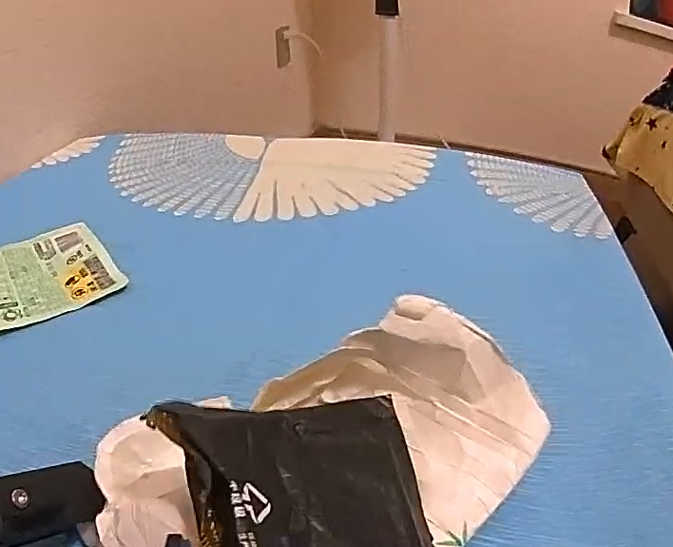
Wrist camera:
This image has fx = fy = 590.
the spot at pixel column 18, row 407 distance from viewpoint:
206 mm.
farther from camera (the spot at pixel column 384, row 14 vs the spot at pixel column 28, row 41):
The spot at pixel column 384, row 14.
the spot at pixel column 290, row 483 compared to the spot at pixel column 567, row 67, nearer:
The spot at pixel column 290, row 483.
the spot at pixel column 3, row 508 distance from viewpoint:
115 mm.
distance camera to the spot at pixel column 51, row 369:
229 mm.
